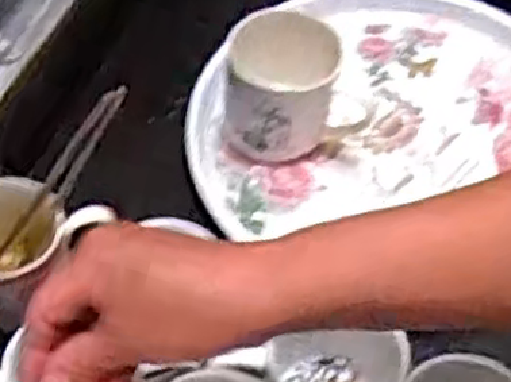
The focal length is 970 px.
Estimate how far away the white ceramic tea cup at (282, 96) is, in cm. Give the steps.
Endpoints: (280, 8), (280, 164)
Physical span ~ 11.8 cm
Apparent span = 164 - 8 = 156 px
Depth = focal length * physical span / apparent span = 970 * 11.8 / 156 = 73.4 cm
